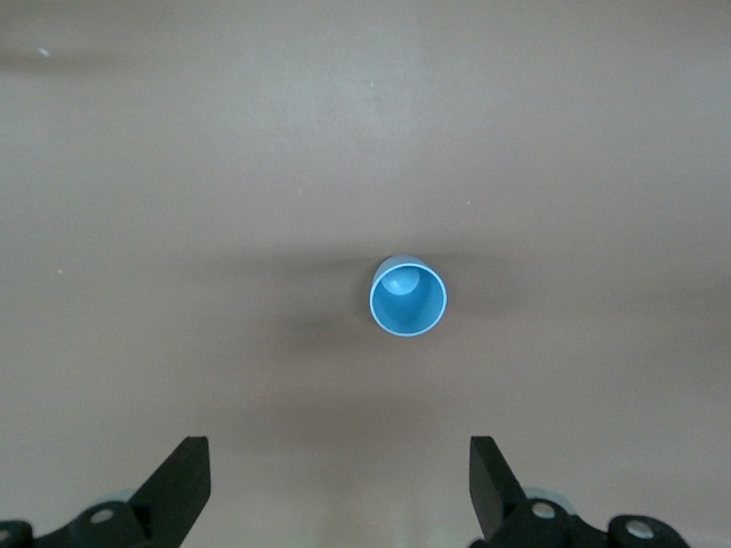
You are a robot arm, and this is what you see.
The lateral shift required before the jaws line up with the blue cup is 0.056 m to the right.
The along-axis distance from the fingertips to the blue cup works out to 0.377 m.
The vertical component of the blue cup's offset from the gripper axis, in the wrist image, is 0.015 m up.
